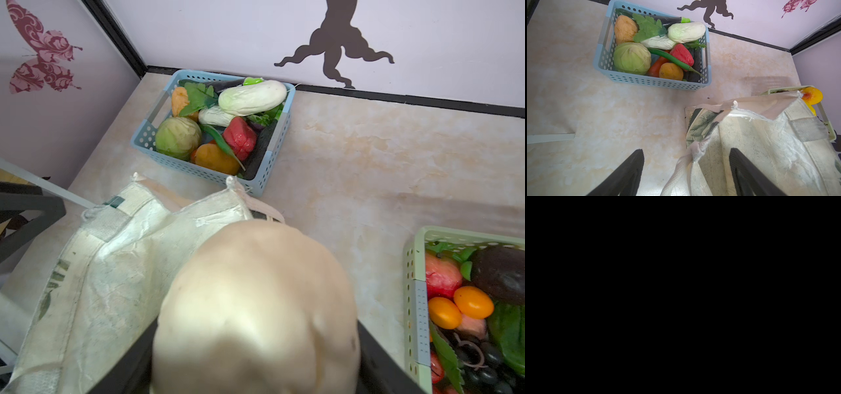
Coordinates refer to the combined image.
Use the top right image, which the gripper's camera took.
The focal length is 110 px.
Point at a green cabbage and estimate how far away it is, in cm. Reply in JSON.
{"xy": [632, 58], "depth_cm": 26.9}
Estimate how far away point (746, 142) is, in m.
0.306
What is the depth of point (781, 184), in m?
0.237
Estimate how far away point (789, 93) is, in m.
0.165
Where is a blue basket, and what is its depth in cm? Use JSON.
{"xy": [646, 81], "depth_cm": 30.5}
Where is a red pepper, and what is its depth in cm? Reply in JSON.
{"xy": [682, 54], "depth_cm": 32.7}
